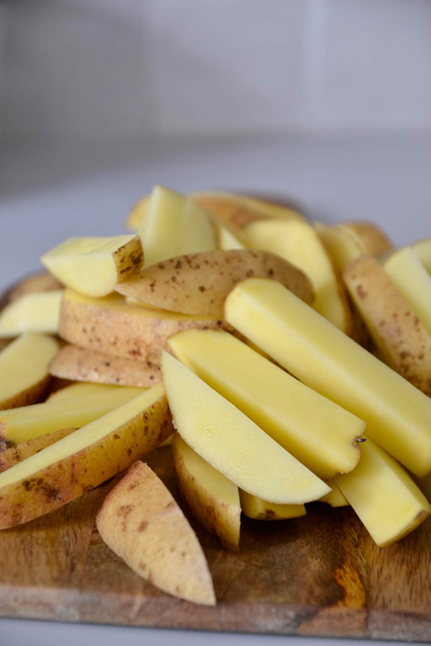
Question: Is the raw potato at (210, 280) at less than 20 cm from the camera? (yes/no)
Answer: No.

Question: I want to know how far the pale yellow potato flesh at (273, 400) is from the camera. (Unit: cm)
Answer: 35.1 cm.

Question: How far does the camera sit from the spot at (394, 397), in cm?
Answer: 35.2 cm.

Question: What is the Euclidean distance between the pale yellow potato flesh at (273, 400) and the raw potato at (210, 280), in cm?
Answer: 6.1 cm.

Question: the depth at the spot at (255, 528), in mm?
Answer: 349 mm.

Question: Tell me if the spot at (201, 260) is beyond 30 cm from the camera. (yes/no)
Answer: Yes.

